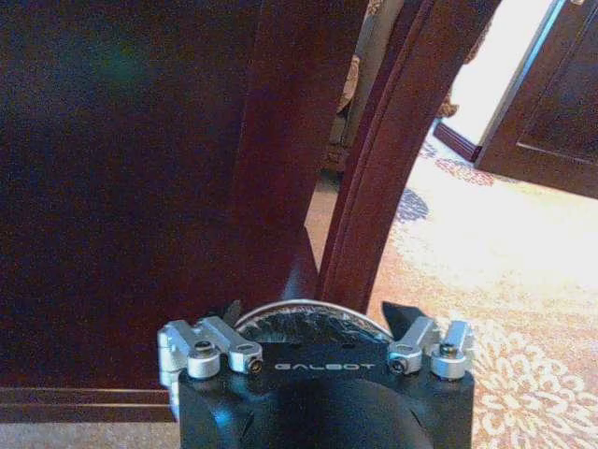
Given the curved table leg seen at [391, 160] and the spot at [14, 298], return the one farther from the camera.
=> the spot at [14, 298]
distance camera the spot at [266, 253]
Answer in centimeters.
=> 75.0 cm
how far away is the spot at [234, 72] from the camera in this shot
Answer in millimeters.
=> 645 mm
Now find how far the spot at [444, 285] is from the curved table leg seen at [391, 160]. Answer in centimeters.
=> 64.2 cm
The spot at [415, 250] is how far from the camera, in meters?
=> 1.052 m
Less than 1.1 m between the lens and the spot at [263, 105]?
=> yes
